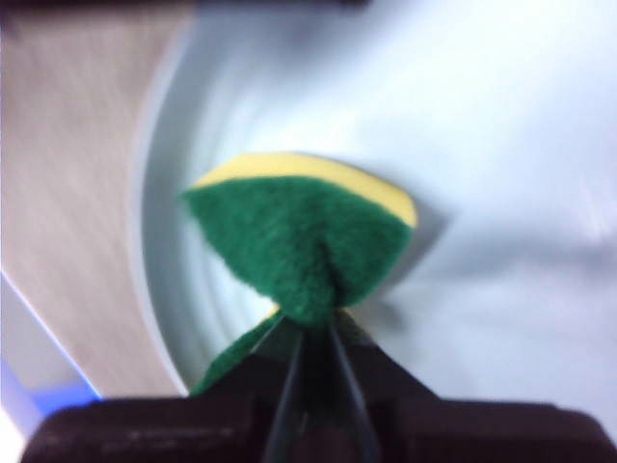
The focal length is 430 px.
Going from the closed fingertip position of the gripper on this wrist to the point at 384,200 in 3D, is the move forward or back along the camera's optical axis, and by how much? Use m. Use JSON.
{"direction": "forward", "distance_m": 0.029}

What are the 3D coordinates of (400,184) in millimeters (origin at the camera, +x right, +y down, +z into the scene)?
(33, -18, 171)

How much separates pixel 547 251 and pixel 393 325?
2.70 inches

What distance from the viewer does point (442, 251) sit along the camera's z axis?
0.576ft

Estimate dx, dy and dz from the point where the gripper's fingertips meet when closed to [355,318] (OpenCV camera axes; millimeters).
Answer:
(18, 14, 63)

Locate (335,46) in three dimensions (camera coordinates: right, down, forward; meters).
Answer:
(0.007, -0.067, 0.160)

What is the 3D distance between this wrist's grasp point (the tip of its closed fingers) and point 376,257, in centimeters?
3.2

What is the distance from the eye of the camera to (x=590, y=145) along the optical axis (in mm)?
150

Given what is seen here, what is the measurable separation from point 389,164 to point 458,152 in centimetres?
2.5

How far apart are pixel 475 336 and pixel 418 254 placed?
0.041 metres

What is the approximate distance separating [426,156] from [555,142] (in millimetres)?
44

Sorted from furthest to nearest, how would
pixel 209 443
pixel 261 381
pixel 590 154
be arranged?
pixel 590 154 > pixel 261 381 > pixel 209 443

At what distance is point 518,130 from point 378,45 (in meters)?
0.058

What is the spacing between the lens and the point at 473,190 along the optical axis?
0.163 meters

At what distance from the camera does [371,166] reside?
0.563ft

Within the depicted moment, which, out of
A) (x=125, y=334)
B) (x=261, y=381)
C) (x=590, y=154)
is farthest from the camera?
(x=125, y=334)

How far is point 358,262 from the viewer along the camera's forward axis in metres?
0.148

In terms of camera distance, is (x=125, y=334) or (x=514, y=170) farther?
(x=125, y=334)

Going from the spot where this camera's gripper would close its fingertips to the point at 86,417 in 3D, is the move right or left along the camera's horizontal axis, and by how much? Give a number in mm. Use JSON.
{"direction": "left", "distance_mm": 29}

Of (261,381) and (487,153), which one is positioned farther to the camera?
(487,153)

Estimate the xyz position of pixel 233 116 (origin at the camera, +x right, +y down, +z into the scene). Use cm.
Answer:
(-3.4, -4.6, 17.7)

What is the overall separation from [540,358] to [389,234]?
0.262ft

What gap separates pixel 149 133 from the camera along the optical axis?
172 millimetres

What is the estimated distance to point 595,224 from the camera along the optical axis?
159mm

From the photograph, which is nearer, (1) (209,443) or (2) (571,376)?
(1) (209,443)

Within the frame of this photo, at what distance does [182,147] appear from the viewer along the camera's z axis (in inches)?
7.12

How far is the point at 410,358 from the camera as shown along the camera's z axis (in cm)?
18.9
